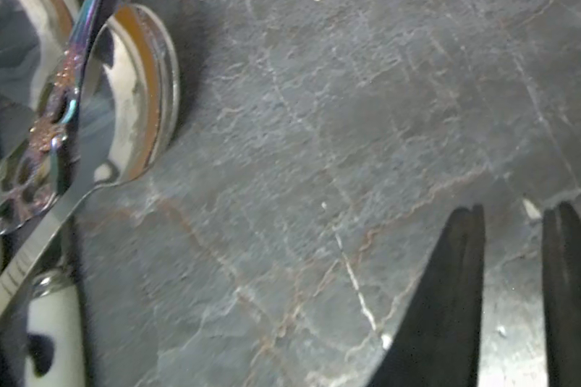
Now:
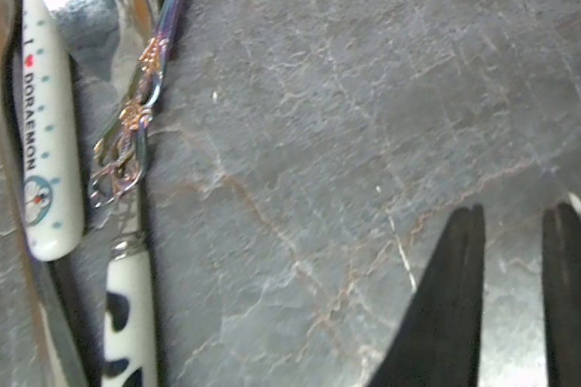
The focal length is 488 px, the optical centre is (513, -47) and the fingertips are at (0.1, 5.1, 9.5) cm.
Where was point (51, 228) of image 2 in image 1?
out of view
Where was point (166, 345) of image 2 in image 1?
[97, 385]
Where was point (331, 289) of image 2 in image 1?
[276, 314]
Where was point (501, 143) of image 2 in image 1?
[451, 151]
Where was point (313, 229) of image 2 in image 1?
[255, 252]
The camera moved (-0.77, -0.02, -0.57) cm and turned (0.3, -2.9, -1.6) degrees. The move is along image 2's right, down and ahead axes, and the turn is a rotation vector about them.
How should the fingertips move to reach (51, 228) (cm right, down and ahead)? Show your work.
In image 1: out of view, so can't triangulate
Estimated depth ≈ 14.9 cm
Right of the camera ≈ -14.2 cm
Down from the camera ≈ 7.9 cm
Offset = (right, down, depth) − fingertips = (-14.2, 7.9, 14.9) − (0.1, 5.1, 9.5) = (-14.3, 2.8, 5.4) cm
Between the fingers? no
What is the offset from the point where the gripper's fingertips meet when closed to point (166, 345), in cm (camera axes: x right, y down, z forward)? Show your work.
In image 1: (97, 385)
Lens distortion: small
Corrected for the turn = (97, 385) rotated by (-0.3, 2.9, 1.6) degrees = (125, 361)
Disparity in x = 125 − 166 = -41 px
Pixels from centre = 125 − 513 = -388 px
Depth = (focal length × move right − pixels from centre × move ahead) / disparity = (488 × (-0.77) − (-388) × (-0.57)) / (-41) = (-375.76 − 221.16) / (-41) = -596.92 / (-41) = 14.6 cm
Right of the camera ≈ -10.4 cm
Down from the camera ≈ 11.0 cm
Offset = (right, down, depth) − fingertips = (-10.4, 11.0, 14.6) − (0.1, 5.1, 9.5) = (-10.5, 5.9, 5.1) cm
Between the fingers? no
